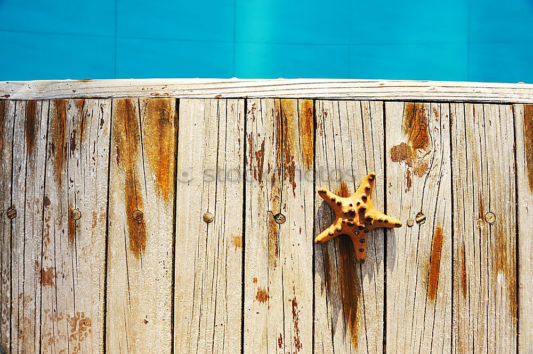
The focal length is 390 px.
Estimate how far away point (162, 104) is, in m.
0.544
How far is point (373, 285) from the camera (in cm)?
54.0
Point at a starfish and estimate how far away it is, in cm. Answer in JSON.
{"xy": [355, 217], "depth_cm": 49.9}
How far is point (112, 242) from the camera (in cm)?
53.9
